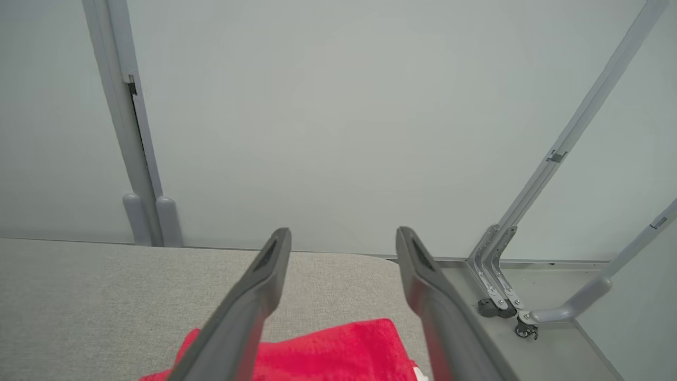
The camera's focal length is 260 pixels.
The estimated depth of the spot at pixel [491, 33] from the camera is 51.2 centimeters.
In the depth comparison of the spot at pixel [198, 263] and the spot at pixel [511, 239], the closer one is the spot at pixel [198, 263].
Taking depth into account, the spot at pixel [491, 156] and the spot at pixel [569, 194] are 35.2 centimeters apart.
Of the spot at pixel [491, 156] and the spot at pixel [57, 190], the one with the larger depth is the spot at pixel [491, 156].
Depth-wise, of the spot at pixel [569, 194] and the spot at pixel [209, 145], the nearer is the spot at pixel [209, 145].
The spot at pixel [491, 33] and the spot at pixel [198, 263] are 67.4 centimeters apart.
Measured in 3D, the distance from the spot at pixel [209, 145] to the spot at pixel [57, 190] is 33.9 centimeters.
